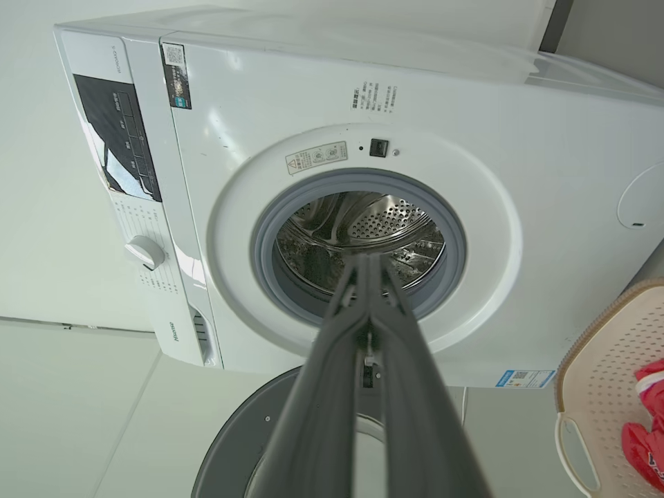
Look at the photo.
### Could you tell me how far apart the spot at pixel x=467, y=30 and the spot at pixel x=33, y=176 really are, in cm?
Straight line: 137.7 cm.

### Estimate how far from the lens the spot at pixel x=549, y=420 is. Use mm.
739 mm.

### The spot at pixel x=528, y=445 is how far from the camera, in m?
Looks like 0.817 m.

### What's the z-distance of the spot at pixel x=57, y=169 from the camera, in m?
Approximately 1.126 m.

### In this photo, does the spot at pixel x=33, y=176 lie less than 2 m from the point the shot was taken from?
Yes.

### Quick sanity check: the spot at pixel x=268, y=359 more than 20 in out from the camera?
Yes.

